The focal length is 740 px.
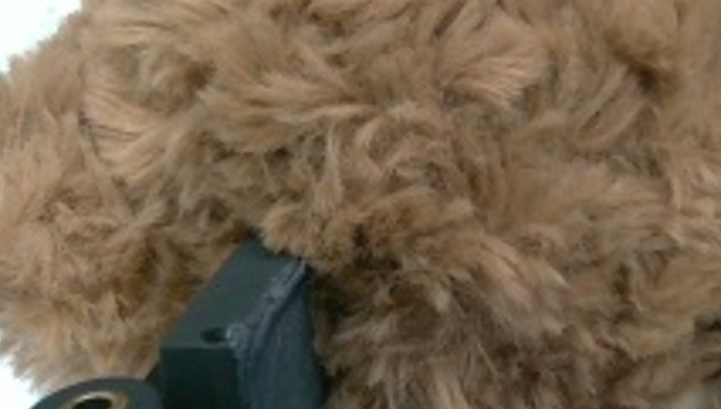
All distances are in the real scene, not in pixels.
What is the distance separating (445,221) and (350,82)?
0.74 inches

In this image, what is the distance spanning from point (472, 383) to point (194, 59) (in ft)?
0.162

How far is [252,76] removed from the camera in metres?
0.086

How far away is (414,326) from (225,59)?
3.7cm

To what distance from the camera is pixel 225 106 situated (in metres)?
0.087

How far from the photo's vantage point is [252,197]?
0.289ft

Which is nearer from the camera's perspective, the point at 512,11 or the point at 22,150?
the point at 512,11

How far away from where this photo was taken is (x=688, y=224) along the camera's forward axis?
0.254 ft

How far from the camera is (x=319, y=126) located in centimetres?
8.3

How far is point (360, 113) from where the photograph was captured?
8.2cm

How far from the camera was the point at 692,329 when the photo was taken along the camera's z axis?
0.080m

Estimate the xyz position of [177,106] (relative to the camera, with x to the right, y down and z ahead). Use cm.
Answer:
(-2.1, -1.2, 9.3)

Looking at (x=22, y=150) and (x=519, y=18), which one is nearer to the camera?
(x=519, y=18)

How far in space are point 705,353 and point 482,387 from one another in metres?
0.027

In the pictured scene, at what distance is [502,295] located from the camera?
3.02 inches

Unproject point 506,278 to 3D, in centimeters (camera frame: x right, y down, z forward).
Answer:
(1.5, 0.8, 7.7)

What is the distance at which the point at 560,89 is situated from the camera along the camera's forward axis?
0.259 ft

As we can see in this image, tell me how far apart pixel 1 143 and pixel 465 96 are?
0.062 m

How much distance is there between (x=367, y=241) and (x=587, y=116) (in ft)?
0.092

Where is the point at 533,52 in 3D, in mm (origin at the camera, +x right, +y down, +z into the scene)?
(19, -17, 79)
